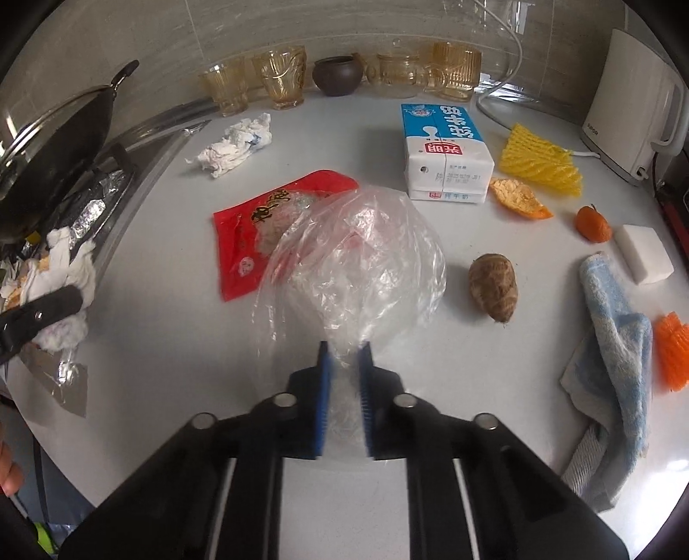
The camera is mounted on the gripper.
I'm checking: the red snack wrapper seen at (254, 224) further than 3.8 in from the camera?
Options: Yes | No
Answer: Yes
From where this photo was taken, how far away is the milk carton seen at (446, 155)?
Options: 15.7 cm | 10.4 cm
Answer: 15.7 cm
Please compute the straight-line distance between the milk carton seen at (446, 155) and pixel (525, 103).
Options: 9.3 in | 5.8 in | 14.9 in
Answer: 14.9 in
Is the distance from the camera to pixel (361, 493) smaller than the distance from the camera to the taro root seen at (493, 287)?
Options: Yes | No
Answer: Yes
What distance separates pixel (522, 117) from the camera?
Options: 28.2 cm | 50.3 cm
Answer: 28.2 cm
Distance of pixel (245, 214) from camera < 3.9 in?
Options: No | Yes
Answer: No
